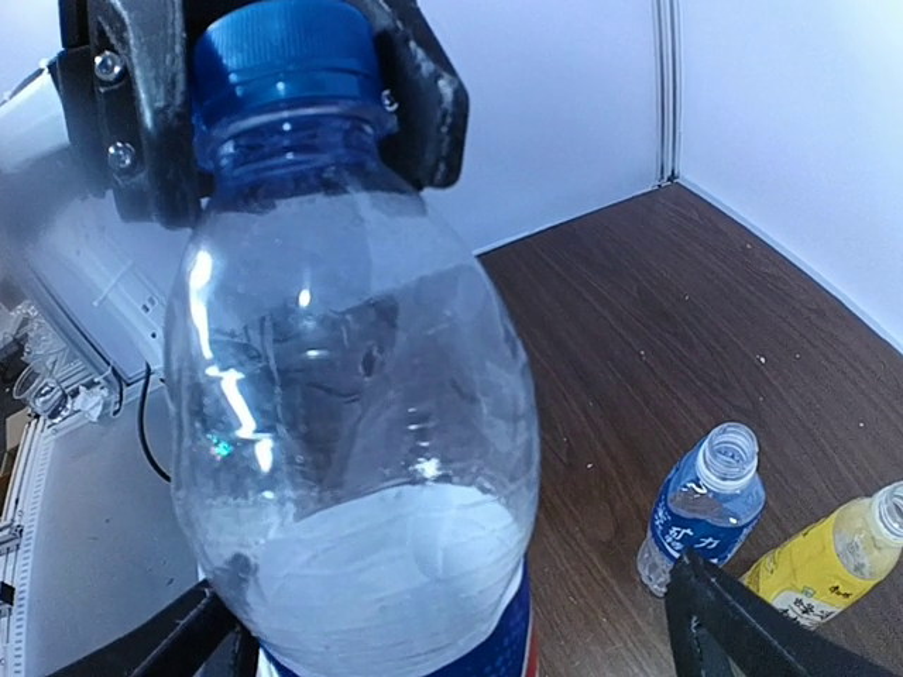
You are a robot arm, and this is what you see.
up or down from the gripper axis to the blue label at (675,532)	down
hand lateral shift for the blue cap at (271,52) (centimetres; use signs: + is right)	-2.6
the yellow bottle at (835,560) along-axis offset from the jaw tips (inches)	2.0
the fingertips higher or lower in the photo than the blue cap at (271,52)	lower
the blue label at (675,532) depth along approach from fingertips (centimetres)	10.9
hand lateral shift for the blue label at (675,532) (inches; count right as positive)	4.7
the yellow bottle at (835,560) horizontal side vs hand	right
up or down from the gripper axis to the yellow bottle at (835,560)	down
